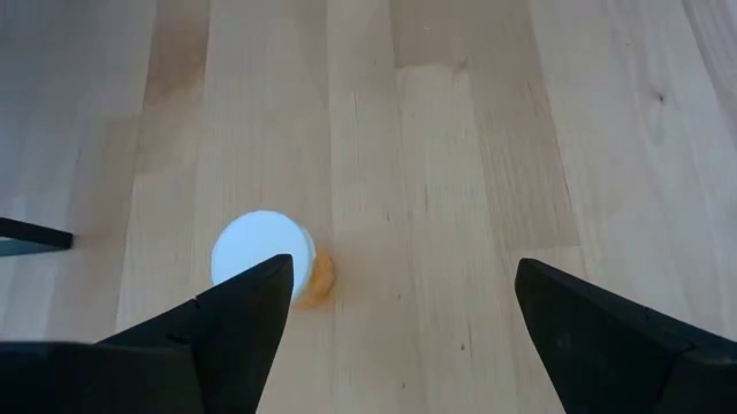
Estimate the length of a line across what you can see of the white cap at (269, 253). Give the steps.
Actual size ~ 4.5 cm
Opposite edges: (216, 242), (312, 262)
Apparent size = sqrt((312 - 216)**2 + (262 - 242)**2) = 98 px
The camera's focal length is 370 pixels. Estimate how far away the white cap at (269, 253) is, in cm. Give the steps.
Distance = focal length * actual size / apparent size = 370 * 4.5 / 98 = 17.0 cm
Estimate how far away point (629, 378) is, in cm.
6.5
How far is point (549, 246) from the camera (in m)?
0.211
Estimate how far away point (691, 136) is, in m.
0.217
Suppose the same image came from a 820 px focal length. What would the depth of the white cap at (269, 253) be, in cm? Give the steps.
Distance = focal length * actual size / apparent size = 820 * 4.5 / 98 = 37.7 cm
